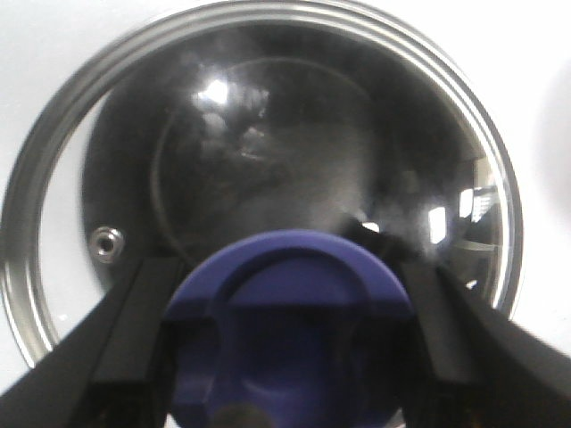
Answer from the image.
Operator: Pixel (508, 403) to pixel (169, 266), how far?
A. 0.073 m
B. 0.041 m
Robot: A
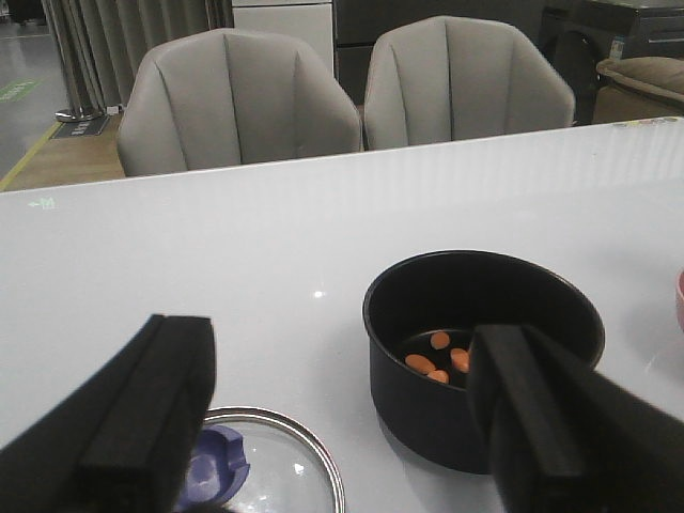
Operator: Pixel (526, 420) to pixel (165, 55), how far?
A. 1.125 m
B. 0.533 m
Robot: A
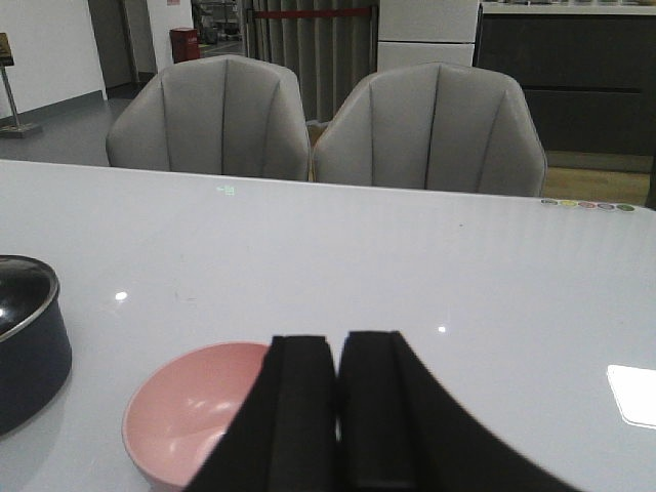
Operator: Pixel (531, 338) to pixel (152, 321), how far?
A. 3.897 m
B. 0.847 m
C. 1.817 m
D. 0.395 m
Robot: D
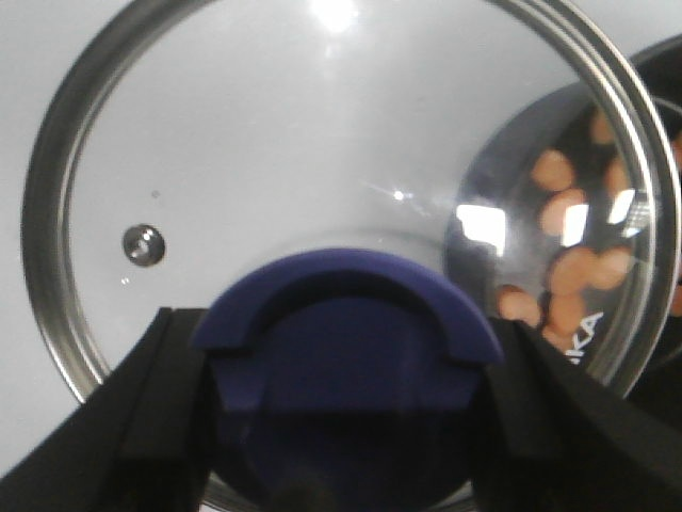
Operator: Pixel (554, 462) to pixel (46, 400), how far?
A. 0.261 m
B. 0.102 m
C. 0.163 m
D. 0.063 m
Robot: A
